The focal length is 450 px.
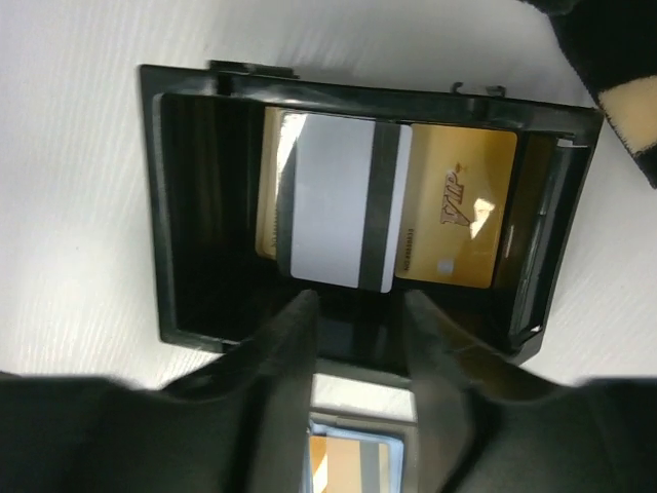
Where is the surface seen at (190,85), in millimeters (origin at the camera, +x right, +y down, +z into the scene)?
(-49, -58, 164)

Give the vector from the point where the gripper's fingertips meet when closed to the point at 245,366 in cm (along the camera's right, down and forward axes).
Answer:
(-2.6, 0.5, -6.4)

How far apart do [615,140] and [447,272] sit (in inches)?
4.19

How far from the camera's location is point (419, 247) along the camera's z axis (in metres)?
0.243

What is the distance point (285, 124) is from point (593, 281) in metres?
0.181

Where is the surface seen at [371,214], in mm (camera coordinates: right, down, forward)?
(22, -16, 219)

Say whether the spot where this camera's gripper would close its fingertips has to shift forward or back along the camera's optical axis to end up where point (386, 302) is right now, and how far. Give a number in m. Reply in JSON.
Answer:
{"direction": "forward", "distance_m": 0.085}

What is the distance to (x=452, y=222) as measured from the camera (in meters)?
0.234

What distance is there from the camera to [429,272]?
0.246 metres

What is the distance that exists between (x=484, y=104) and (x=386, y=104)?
3.3 centimetres

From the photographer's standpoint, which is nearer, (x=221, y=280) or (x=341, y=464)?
(x=221, y=280)

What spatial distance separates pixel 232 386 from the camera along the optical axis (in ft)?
0.237

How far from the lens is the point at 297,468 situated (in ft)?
0.350

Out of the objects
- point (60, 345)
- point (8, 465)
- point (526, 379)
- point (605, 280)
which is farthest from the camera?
point (60, 345)

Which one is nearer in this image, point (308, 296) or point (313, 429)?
point (308, 296)

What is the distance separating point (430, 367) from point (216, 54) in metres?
0.206

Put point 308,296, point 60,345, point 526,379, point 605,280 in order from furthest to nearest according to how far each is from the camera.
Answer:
1. point 60,345
2. point 605,280
3. point 308,296
4. point 526,379

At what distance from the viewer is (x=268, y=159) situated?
23.8cm

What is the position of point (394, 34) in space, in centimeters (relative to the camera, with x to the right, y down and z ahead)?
(3.2, -10.2, 21.2)

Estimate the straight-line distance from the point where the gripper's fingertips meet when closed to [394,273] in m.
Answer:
0.091

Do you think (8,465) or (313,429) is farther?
(313,429)

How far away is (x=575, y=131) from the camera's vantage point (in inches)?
6.38

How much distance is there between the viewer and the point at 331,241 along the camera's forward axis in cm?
22.9

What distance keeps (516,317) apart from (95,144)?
25.2 centimetres

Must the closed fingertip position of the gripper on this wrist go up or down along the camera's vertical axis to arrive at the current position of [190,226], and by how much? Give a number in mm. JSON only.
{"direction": "up", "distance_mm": 26}

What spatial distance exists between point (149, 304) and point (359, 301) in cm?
15.1

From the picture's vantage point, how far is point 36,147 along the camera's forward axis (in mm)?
281
